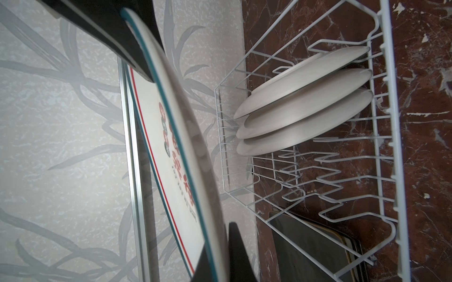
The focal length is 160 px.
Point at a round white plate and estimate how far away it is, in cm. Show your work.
Position in the image: (325, 91)
Edges: (297, 90), (310, 115)
Apparent size = √((310 − 297)² + (115 − 90)²) = 28 px
Real size ≈ 2.9 cm
Distance = focal length × real size ÷ apparent size = 160 × 2.9 ÷ 28 = 16.6 cm
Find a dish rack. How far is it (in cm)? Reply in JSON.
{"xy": [237, 166], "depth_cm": 60.9}
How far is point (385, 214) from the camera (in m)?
0.228
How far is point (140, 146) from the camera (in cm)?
49.4
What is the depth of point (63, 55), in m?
0.433
